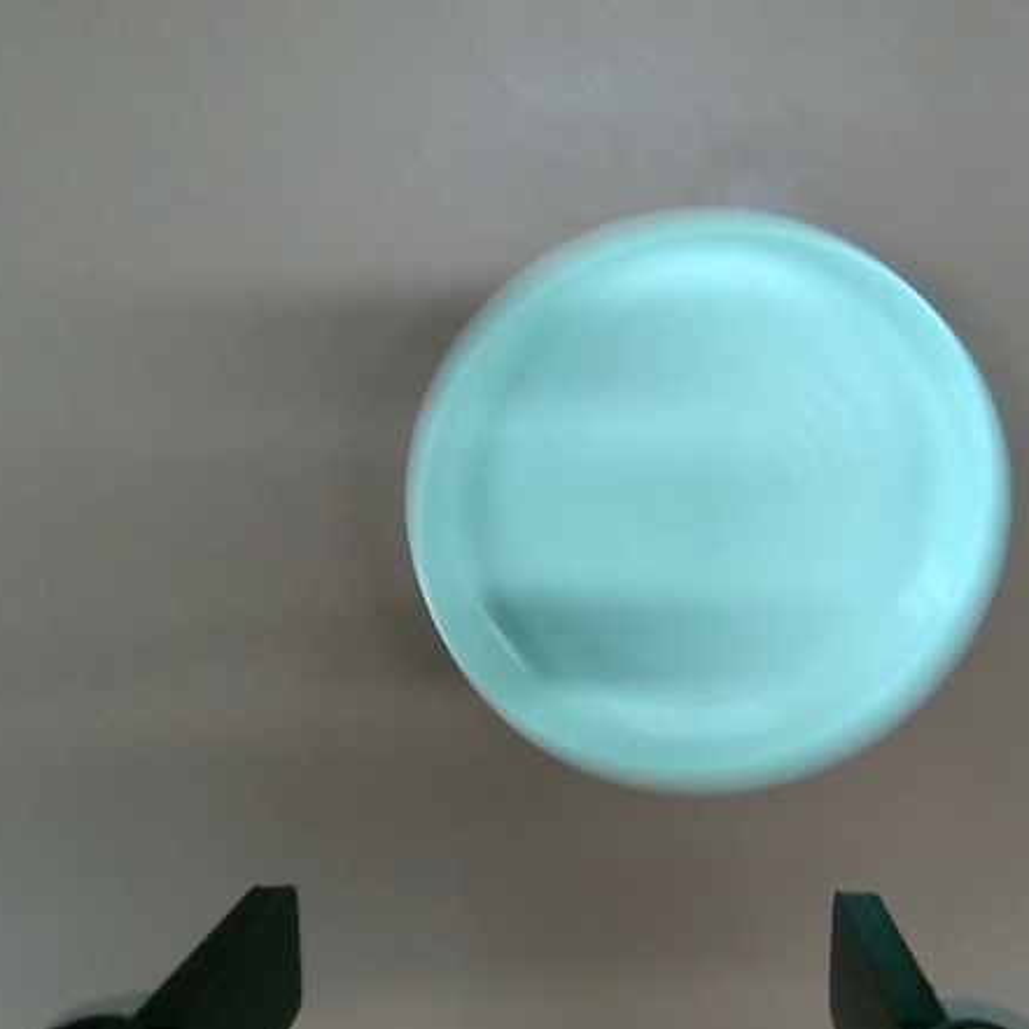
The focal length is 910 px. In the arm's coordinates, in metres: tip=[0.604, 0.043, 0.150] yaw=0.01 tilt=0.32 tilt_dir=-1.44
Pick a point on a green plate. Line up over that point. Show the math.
Green plate: pixel (708, 479)
Going straight down, the gripper lands at: (574, 578)
Error right in the image ≈ 0.045 m
Error up in the image ≈ 0.033 m
Image right, in the arm's axes = (cos(yaw), sin(yaw)) = (cos(0.01), sin(0.01)) = (1.000, 0.010)
Image up, in the arm's axes = (-sin(yaw), cos(yaw)) = (-0.010, 1.000)
Move = error right × image right + error up × image up = 0.045 × (1.000, 0.010) + 0.033 × (-0.010, 1.000) = (0.045, 0.033) m
Target = tip + move = (0.604, 0.043) + (0.045, 0.033) = (0.649, 0.076) m
Length of the move = √(0.045² + 0.033²) = 0.056 m
Lined up to begin with (within 0.02 m)? 0.056 ≥ 0.02, so no
